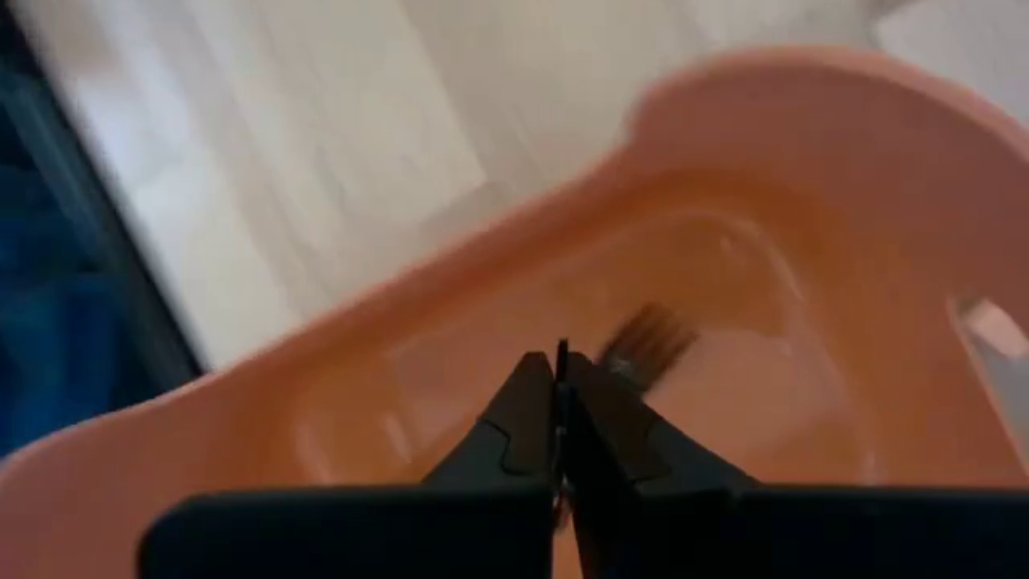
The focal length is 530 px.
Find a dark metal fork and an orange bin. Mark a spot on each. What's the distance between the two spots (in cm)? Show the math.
Dark metal fork: at (655, 338), depth ≈ 21.0 cm
Orange bin: at (801, 208), depth ≈ 18.2 cm
Offset in the image plane ≈ 6.5 cm
Depth offset = 21.0 - 18.2 = 2.8 cm
Straight-line distance = √(offset in the image plane² + depth offset²) = √(6.5² + 2.8²) = 7.1 cm
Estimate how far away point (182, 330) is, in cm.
30.8
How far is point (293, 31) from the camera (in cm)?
25.3
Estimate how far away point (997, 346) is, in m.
0.171
